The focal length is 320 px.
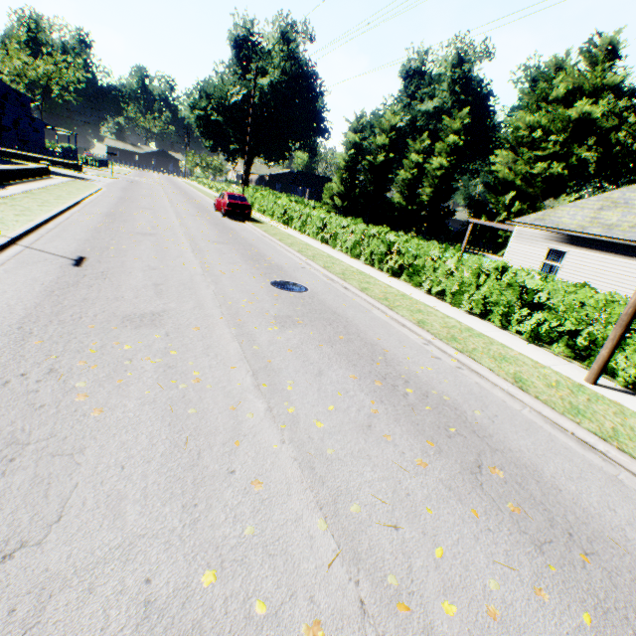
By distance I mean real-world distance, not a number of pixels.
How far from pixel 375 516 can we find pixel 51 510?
2601 millimetres

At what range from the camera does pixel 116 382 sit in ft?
12.8

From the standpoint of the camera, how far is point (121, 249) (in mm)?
9398

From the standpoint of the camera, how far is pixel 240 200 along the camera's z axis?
21.8 metres

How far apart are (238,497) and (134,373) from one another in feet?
7.57

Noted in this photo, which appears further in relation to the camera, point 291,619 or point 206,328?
point 206,328

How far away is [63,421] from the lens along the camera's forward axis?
3.18 m

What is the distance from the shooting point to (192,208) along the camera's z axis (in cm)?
2350

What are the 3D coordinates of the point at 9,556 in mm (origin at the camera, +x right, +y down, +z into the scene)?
(-2030, 1566, 2092)

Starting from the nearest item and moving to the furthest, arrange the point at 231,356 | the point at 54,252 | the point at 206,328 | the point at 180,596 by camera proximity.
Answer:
the point at 180,596 → the point at 231,356 → the point at 206,328 → the point at 54,252

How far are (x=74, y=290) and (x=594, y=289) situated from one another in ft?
38.4

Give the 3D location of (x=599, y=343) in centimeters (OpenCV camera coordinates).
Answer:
(623, 56, 704)

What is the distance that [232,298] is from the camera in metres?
7.40

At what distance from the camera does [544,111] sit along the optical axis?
3797 centimetres

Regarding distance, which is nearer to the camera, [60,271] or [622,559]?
[622,559]

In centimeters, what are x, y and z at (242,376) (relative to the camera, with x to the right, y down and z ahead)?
(-107, 83, 455)

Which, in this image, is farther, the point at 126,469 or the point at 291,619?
the point at 126,469

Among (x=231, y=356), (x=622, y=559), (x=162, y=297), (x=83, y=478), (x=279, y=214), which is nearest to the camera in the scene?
(x=83, y=478)

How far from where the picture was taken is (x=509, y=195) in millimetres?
40031

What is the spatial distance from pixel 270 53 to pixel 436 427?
5604 cm

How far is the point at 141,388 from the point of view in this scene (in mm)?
3881

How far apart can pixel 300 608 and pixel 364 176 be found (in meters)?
43.6

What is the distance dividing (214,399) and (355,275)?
893 cm
